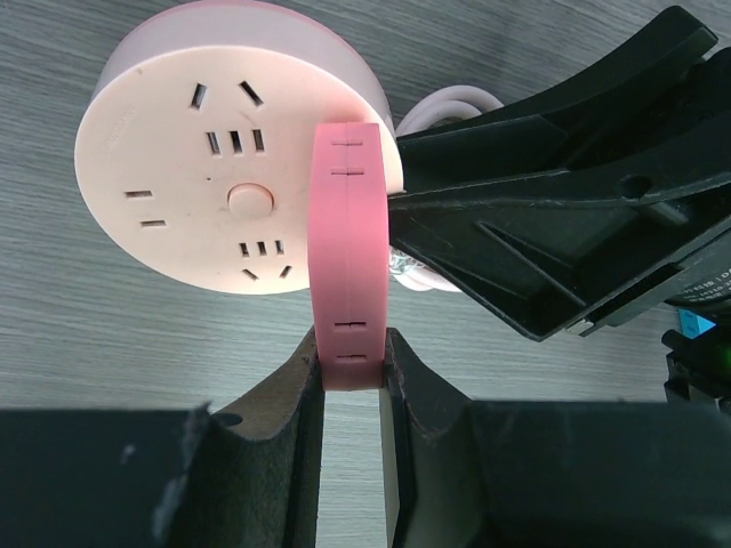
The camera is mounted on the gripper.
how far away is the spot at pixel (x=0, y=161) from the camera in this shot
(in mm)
approximately 205mm
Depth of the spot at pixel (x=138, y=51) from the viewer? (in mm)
approximately 113mm
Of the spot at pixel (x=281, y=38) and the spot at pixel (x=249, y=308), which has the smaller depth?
the spot at pixel (x=281, y=38)
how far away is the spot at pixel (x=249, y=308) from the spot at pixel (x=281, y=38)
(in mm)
approximately 167mm
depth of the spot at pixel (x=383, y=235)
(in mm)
approximately 103mm
